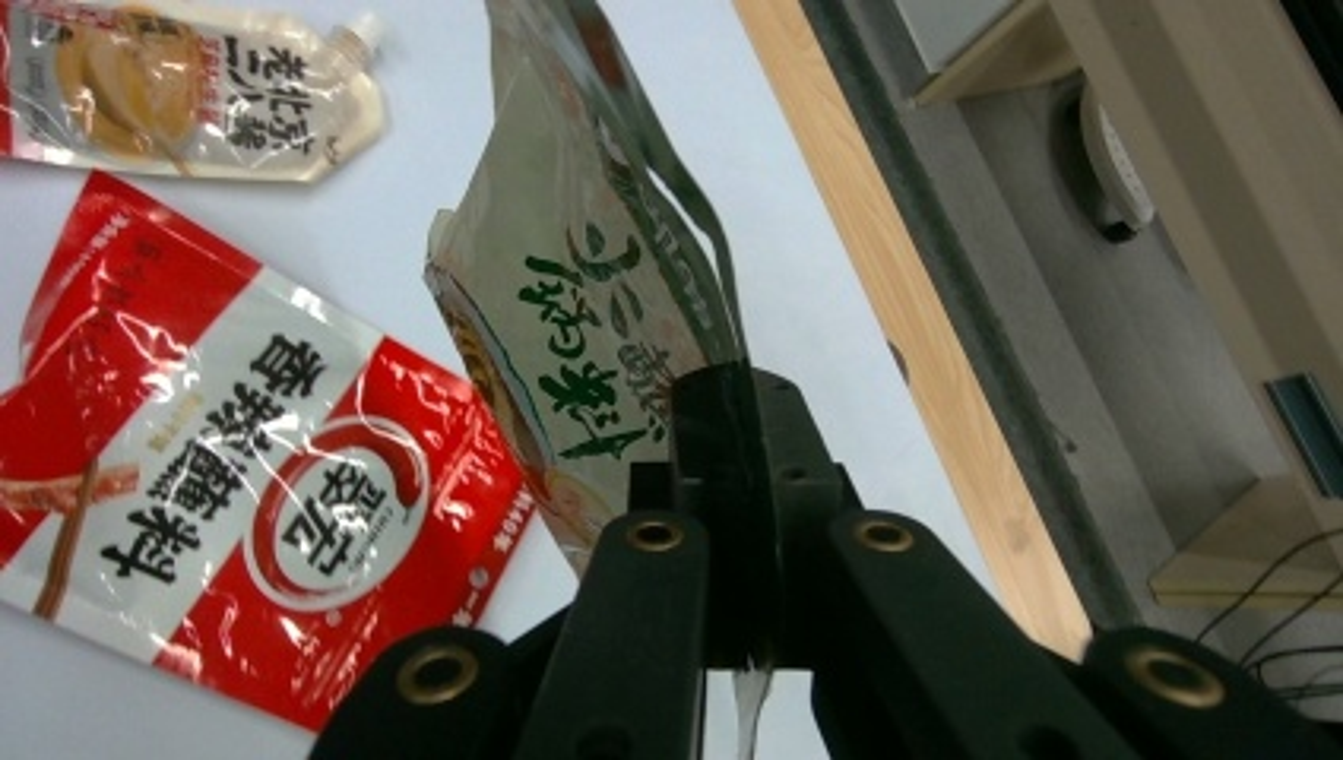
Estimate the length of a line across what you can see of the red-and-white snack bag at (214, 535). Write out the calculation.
Actual size: about 15.6 cm
Opposite edges: (151, 662), (330, 305)
Size in pixels = sqrt((330 - 151)^2 + (662 - 305)^2) = 399 px
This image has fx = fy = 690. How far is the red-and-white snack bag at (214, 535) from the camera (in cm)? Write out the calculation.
Distance from the camera = focal length * actual size / size in pixels = 690 * 15.6 / 399 = 27.0 cm
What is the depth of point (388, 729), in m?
0.049
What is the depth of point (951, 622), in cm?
5.7
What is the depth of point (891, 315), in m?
0.493
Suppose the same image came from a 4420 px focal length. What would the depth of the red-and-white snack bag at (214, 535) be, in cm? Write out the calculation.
Distance from the camera = focal length * actual size / size in pixels = 4420 * 15.6 / 399 = 172.8 cm
